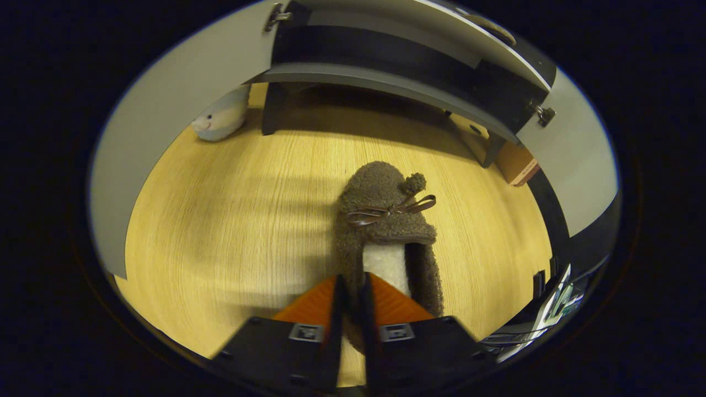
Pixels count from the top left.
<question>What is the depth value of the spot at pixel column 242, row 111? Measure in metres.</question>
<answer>0.202 m</answer>
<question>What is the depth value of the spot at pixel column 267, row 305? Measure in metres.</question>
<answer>0.121 m</answer>
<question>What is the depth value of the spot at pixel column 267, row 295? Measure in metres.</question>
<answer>0.126 m</answer>
